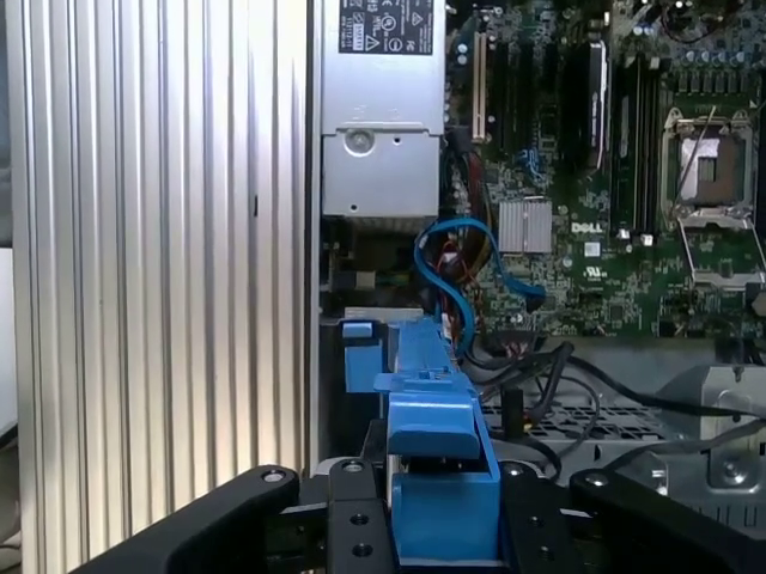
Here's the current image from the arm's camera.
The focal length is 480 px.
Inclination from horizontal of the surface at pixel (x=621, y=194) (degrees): 79
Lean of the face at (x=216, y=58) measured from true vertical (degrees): 90
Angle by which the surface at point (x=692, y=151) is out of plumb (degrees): 89
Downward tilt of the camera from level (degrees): 88
